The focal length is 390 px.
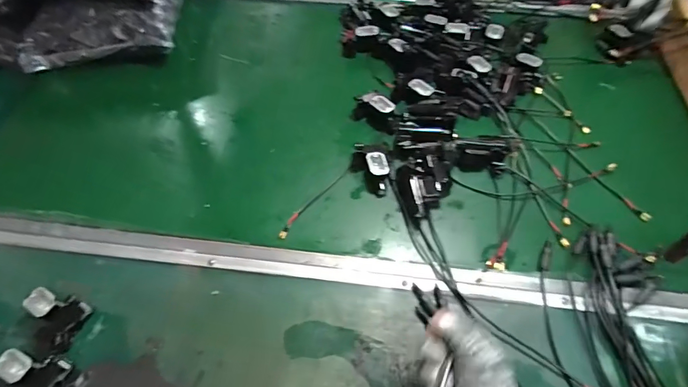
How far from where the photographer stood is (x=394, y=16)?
81.1 cm

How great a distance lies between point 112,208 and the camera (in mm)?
811

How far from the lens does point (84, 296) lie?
0.51m

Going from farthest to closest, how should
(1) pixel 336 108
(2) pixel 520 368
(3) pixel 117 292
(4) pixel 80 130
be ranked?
(4) pixel 80 130
(1) pixel 336 108
(3) pixel 117 292
(2) pixel 520 368

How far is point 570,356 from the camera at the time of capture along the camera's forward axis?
46.0 cm

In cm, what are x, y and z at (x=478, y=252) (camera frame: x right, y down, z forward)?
(18.6, 8.1, 54.4)

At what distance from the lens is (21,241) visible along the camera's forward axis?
55.2 centimetres

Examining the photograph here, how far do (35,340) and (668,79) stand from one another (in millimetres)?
1066

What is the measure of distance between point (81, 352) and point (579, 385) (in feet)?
1.91

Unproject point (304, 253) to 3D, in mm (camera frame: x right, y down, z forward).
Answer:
(-55, 83, 544)

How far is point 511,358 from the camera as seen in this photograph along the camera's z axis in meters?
0.46

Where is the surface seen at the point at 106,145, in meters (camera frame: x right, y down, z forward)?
(-0.492, -0.099, 0.818)

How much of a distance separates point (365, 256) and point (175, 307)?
0.831 feet

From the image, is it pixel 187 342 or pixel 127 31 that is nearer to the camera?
pixel 187 342

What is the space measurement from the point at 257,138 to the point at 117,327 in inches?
13.60

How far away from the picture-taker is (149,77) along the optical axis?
0.82 metres

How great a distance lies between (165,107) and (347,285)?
0.58 m

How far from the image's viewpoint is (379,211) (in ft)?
1.91

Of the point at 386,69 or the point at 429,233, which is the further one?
the point at 386,69

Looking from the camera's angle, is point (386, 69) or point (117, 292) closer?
point (117, 292)

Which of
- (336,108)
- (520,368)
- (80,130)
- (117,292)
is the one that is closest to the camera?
(520,368)

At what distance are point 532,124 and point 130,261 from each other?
0.66 m

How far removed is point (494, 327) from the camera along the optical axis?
0.47 metres
